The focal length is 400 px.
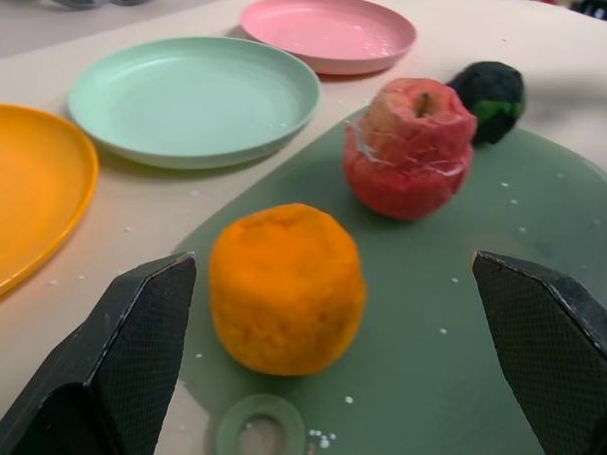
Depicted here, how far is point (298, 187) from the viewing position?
0.844 ft

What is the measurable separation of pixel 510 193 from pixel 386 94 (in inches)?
4.72

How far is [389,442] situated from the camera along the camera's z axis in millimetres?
149

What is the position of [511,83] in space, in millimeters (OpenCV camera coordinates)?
(142, -99, 270)

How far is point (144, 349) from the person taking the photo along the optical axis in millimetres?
70

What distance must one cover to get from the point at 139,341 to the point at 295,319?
0.074 m

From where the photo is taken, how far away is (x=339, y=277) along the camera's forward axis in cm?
14.3

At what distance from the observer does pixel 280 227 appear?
15.5cm

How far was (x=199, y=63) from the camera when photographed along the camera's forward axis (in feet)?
1.193

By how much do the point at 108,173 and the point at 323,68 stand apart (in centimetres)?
21.6

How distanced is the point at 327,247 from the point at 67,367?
10.3cm

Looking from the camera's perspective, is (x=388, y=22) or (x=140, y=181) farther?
(x=388, y=22)

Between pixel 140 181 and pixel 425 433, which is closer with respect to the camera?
pixel 425 433

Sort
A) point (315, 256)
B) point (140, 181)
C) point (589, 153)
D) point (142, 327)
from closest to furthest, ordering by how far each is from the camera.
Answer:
point (142, 327) → point (315, 256) → point (140, 181) → point (589, 153)

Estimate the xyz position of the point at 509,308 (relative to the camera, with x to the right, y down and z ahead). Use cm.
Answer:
(4.5, 1.8, 8.5)

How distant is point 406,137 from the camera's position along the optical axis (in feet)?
0.647

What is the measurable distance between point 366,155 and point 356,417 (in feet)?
0.421

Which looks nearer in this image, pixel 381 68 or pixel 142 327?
pixel 142 327

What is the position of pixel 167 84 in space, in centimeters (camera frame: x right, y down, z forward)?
(-11.8, -12.4, 33.9)

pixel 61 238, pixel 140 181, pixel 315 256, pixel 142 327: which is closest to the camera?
pixel 142 327

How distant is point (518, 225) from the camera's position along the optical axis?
24.3cm

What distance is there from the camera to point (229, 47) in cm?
37.0

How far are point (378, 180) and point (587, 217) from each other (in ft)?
0.492
